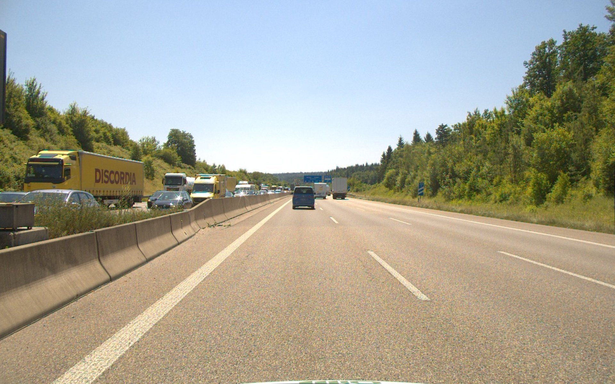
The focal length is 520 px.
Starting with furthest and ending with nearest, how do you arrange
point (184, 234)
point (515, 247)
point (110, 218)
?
point (184, 234), point (515, 247), point (110, 218)

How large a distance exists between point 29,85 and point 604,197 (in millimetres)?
74494

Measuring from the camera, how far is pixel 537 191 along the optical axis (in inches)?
1417

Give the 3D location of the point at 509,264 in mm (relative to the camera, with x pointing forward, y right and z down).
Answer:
(10963, 4178, 1524)

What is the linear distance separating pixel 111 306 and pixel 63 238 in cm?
132

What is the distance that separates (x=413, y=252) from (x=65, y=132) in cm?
7716

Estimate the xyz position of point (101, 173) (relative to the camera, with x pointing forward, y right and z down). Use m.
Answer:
(38.26, -15.63, -1.05)

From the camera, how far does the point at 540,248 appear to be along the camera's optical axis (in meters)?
14.0

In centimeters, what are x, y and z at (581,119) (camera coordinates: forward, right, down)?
(3663, 1903, -466)

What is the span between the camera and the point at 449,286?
8.32 m

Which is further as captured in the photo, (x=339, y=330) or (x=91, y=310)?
(x=91, y=310)

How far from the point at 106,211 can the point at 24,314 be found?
4.29 meters

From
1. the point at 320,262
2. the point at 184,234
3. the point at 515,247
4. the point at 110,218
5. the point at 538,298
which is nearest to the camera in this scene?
the point at 538,298

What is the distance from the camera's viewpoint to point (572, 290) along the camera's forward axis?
8085 mm

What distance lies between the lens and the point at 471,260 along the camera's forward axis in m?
11.4

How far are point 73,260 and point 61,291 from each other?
658 mm

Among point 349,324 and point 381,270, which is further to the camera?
point 381,270

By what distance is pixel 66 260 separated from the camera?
722 centimetres

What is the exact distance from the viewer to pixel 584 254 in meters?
12.8

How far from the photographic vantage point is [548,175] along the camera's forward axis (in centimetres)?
3763

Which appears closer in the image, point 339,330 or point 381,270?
point 339,330

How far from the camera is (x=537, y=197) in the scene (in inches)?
1430

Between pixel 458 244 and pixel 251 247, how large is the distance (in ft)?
19.5
